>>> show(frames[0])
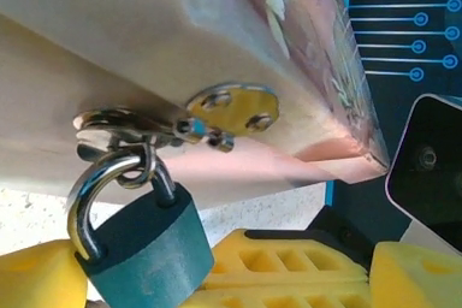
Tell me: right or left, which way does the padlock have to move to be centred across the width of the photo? Right
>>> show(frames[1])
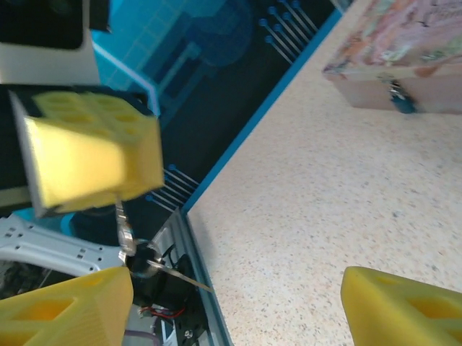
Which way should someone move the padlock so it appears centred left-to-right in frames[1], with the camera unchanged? Left
